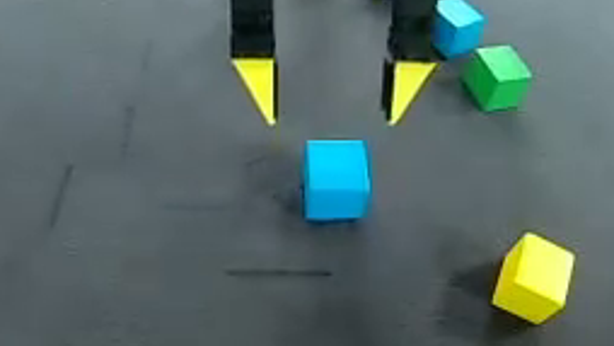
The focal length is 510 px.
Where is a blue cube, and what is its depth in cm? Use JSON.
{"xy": [337, 177], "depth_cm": 24.9}
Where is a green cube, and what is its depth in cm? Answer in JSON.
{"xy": [496, 76], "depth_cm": 28.9}
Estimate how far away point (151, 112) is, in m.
0.31
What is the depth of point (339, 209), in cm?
25.8
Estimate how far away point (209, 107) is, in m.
0.31
